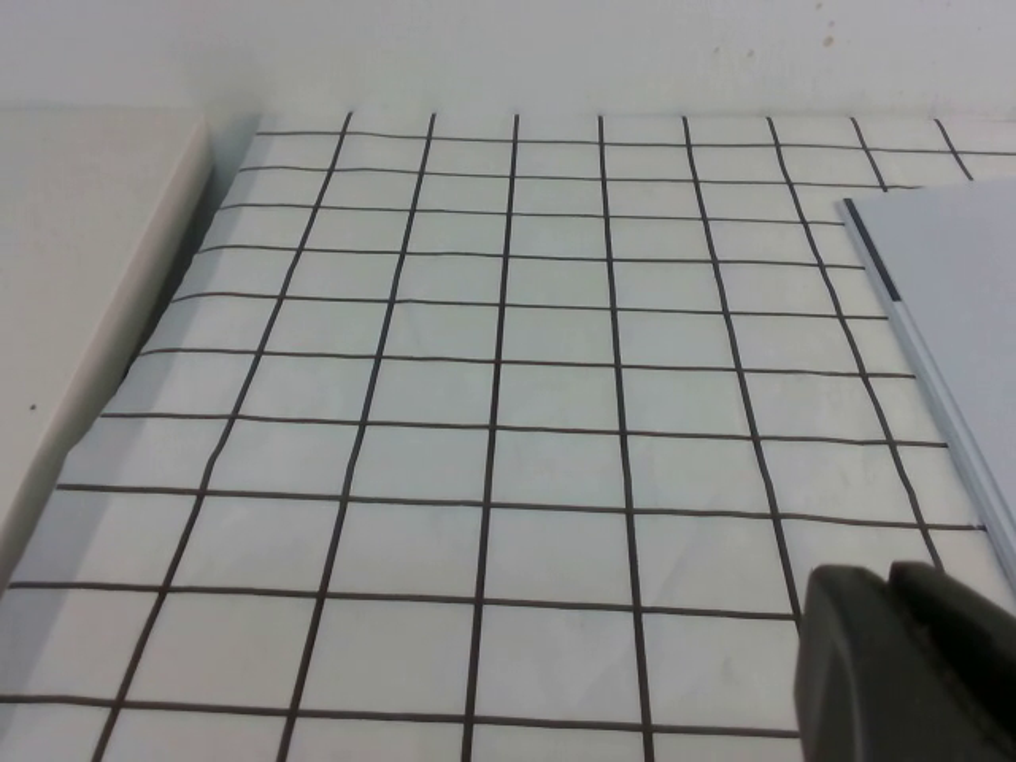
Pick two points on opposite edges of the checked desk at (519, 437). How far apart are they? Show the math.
Real size: about 32.4 cm
Opposite edges: (84, 437), (942, 437)
Apparent size = 942 - 84 = 858 px
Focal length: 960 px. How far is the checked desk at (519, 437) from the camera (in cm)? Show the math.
Depth = focal length * real size / apparent size = 960 * 32.4 / 858 = 36.3 cm
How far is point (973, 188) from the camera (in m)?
0.51
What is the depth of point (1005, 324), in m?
0.42
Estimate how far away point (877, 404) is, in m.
0.38
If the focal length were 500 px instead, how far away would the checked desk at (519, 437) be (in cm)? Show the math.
Depth = focal length * real size / apparent size = 500 * 32.4 / 858 = 18.9 cm
